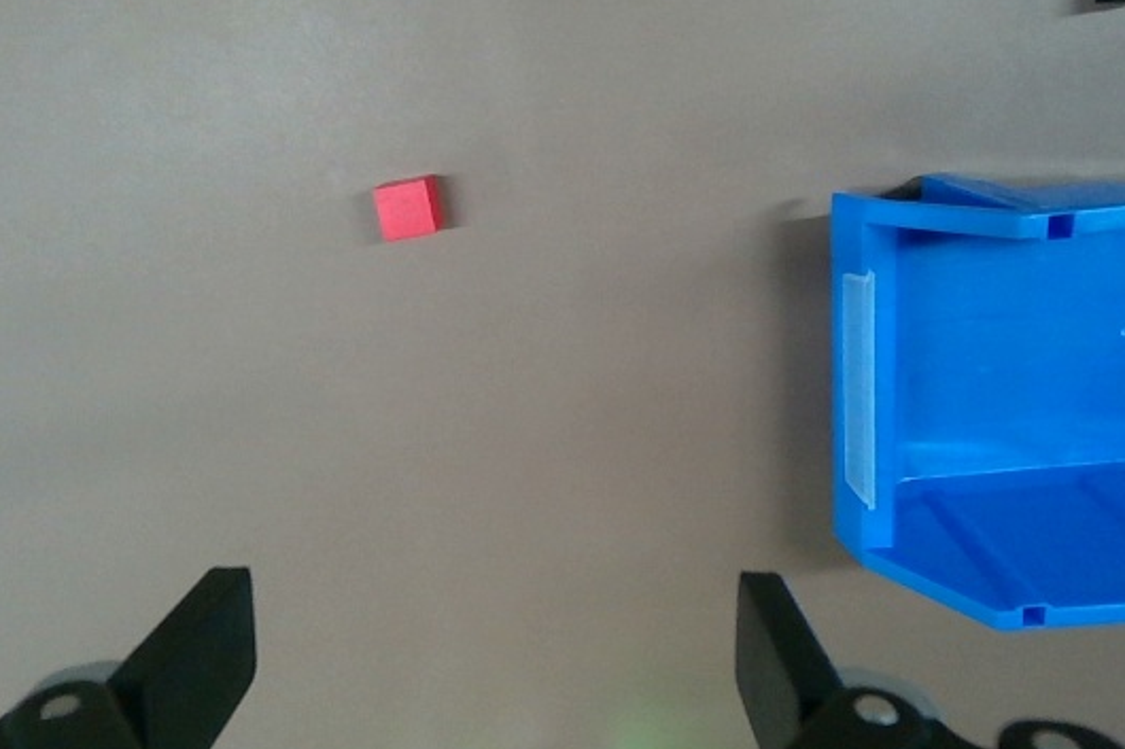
gripper aperture needed for the red cube at (408, 204)? Answer: Around 4.2 cm
Could you work out the distance between the blue bin at (1028, 332) and the red cube at (408, 204)? Answer: Around 44.0 cm
